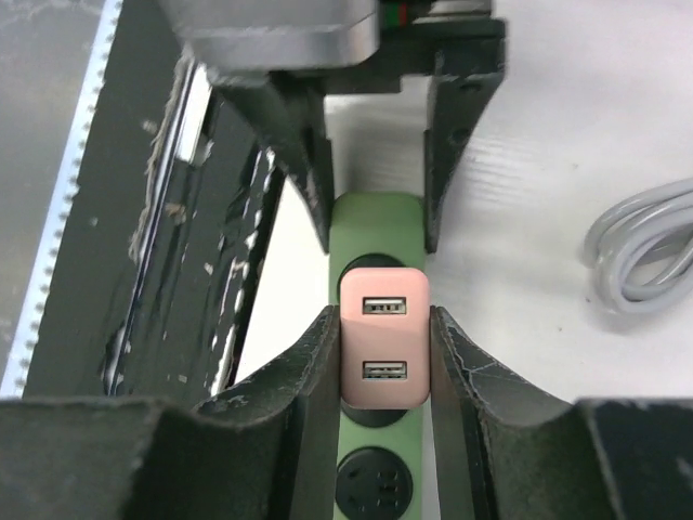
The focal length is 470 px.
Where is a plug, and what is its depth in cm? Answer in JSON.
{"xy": [384, 300], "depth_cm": 13.1}
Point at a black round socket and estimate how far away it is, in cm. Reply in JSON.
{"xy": [371, 473], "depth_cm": 21.3}
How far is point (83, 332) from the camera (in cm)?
26.0
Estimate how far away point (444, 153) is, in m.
0.186
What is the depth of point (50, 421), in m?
0.034
